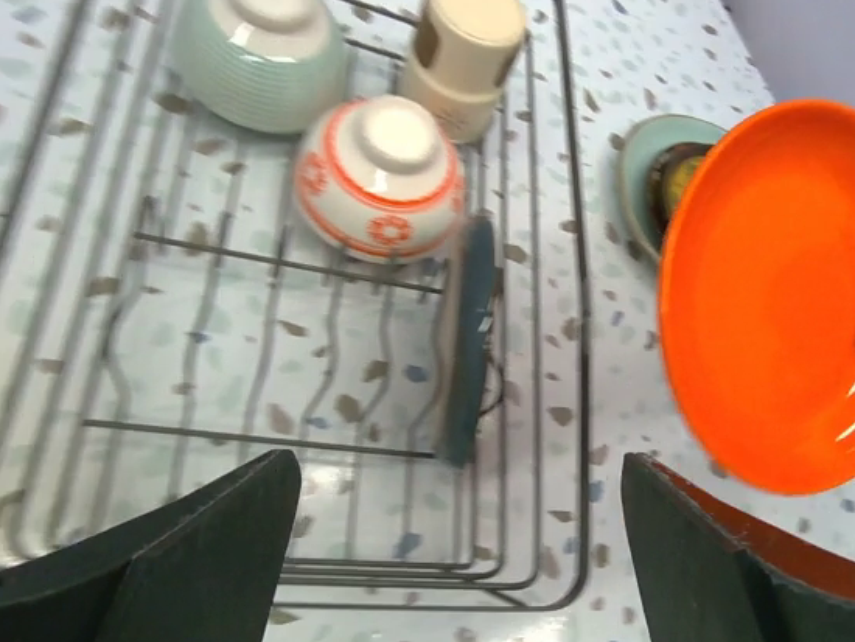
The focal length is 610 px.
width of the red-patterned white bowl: 4.1 inches
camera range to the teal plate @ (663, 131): 21.3 inches
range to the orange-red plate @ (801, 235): 9.6 inches
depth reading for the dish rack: 13.6 inches
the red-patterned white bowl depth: 13.8 inches
